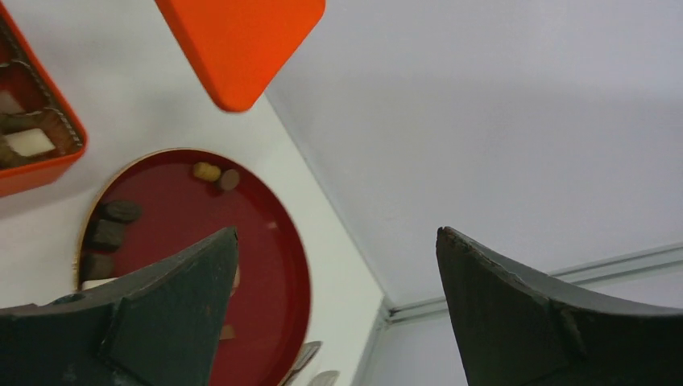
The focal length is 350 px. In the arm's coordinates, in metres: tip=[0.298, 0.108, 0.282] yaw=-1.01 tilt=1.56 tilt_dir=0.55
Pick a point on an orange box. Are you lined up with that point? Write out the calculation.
Orange box: pixel (34, 106)
Spot straight below the gripper: (74, 341)
Error right in the picture: about -0.114 m
Error up in the picture: about 0.158 m
Picture right, in the arm's axes = (cos(yaw), sin(yaw)) = (cos(-1.01), sin(-1.01)) = (0.532, -0.847)
Picture up, in the arm's axes = (-sin(yaw), cos(yaw)) = (0.847, 0.532)
Move = error right * picture right + error up * picture up = -0.114 * (0.532, -0.847) + 0.158 * (0.847, 0.532) = (0.073, 0.181) m
Goal = tip + move = (0.298, 0.108) + (0.073, 0.181) = (0.371, 0.289) m
Length of the move = sqrt(0.073^2 + 0.181^2) = 0.195 m
Lined up (within 0.02 m)? 0.195 >= 0.02, so no
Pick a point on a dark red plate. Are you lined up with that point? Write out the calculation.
Dark red plate: pixel (188, 209)
Spot straight below the gripper: (74, 341)
Error right in the picture: about 0.054 m
Error up in the picture: about 0.162 m
Picture right, in the arm's axes = (cos(yaw), sin(yaw)) = (cos(-1.01), sin(-1.01)) = (0.532, -0.847)
Picture up, in the arm's axes = (-sin(yaw), cos(yaw)) = (0.847, 0.532)
Move = error right * picture right + error up * picture up = 0.054 * (0.532, -0.847) + 0.162 * (0.847, 0.532) = (0.166, 0.040) m
Goal = tip + move = (0.298, 0.108) + (0.166, 0.040) = (0.464, 0.148) m
Length of the move = sqrt(0.166^2 + 0.040^2) = 0.171 m
Lined up (within 0.02 m)? 0.171 >= 0.02, so no
